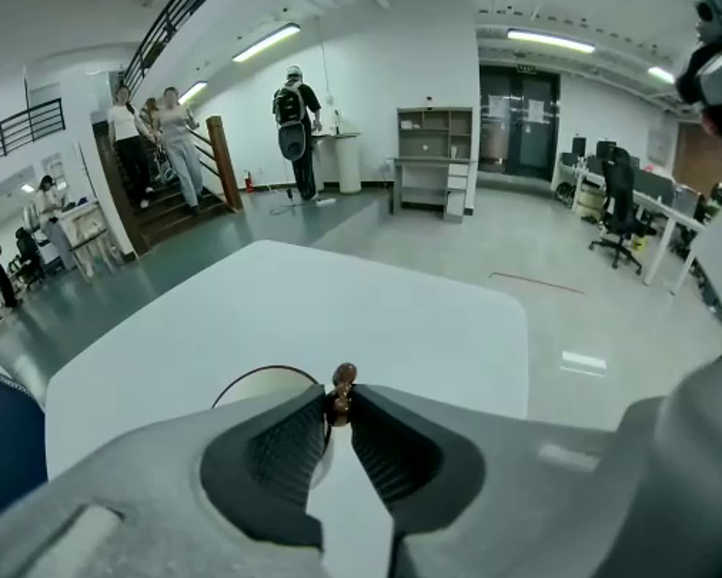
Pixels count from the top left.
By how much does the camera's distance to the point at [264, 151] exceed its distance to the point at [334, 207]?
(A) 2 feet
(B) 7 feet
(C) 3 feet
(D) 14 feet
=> C
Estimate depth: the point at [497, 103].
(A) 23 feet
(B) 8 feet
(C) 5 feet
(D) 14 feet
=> B
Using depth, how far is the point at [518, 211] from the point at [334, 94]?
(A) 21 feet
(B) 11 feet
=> B
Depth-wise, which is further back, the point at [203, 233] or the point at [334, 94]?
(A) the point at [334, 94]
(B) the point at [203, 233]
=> A
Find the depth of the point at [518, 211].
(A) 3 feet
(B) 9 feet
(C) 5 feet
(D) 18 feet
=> B
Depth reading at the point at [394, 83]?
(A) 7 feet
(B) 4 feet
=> A
